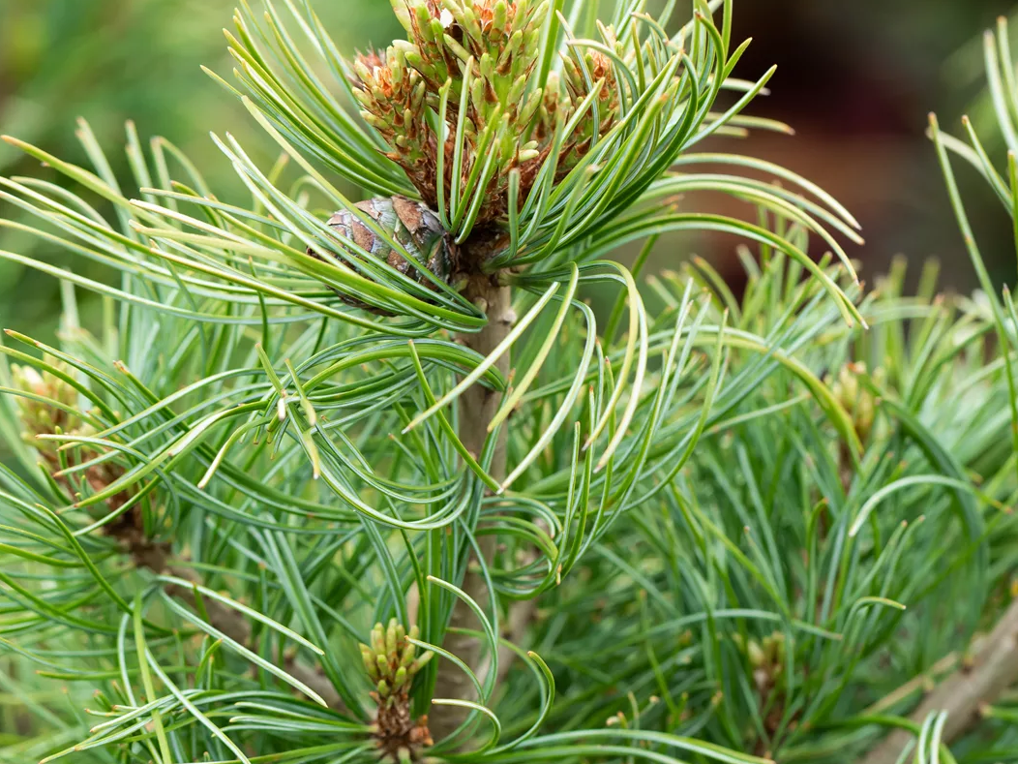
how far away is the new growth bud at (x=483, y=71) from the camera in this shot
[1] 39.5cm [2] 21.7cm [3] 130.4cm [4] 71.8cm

1

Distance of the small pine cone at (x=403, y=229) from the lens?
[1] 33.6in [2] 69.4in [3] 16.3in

3

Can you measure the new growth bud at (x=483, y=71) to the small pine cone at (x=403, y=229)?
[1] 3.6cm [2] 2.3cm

1

